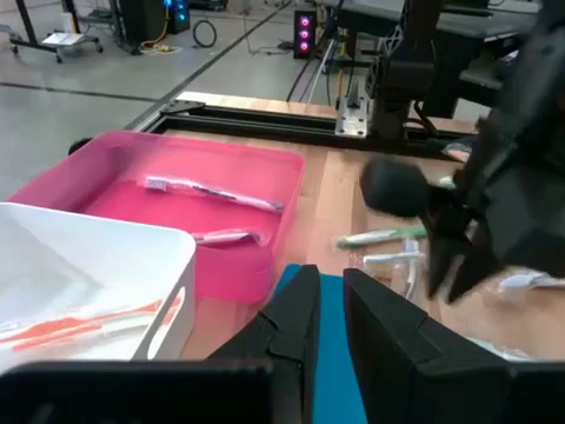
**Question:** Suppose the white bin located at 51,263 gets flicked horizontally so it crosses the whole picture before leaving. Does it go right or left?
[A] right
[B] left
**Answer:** [A]

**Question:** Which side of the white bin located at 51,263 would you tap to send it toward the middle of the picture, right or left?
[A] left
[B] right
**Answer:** [A]

